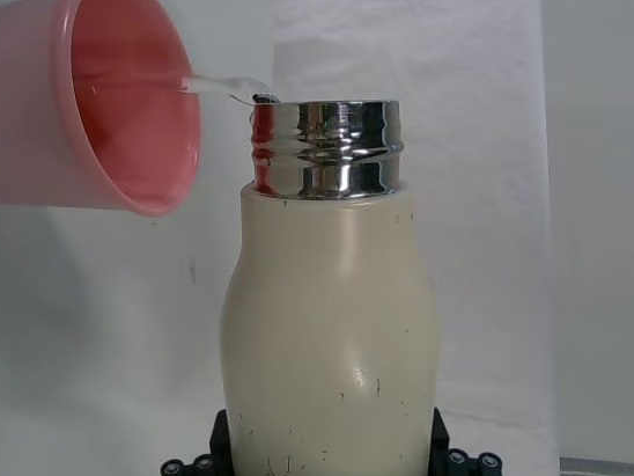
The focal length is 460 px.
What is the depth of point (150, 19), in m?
0.14
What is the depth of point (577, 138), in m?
0.69
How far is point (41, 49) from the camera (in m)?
0.10
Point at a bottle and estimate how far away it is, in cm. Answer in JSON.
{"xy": [331, 342], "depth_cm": 11.5}
